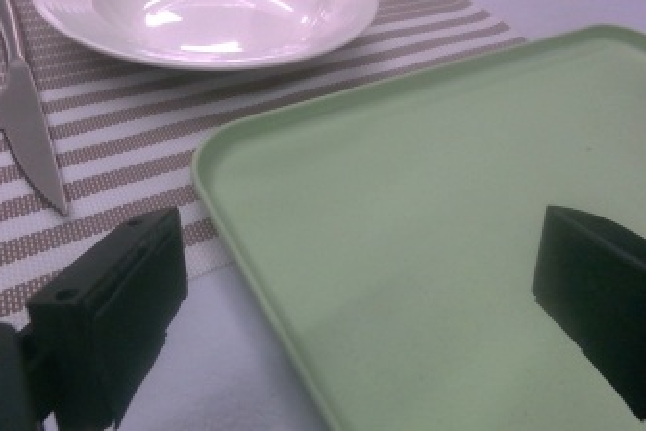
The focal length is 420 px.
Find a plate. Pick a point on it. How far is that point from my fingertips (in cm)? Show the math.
Where the fingertips would meet: at (354, 228), depth ≈ 11.4 cm
Plate: at (200, 14), depth ≈ 28.9 cm
Ahead = object depth - fingertip depth = 28.9 - 11.4 = 17.5 cm
Right of the fingertips ≈ -9.2 cm
Down from the fingertips ≈ -13.7 cm
Total distance = √(ahead² + right² + down²) = √(17.5² + (-9.2)² + (-13.7)²) = 24.1 cm
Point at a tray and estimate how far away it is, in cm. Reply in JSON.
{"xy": [448, 208], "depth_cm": 19.9}
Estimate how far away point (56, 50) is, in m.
0.26
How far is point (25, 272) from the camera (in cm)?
15.5
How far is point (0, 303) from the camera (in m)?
0.15
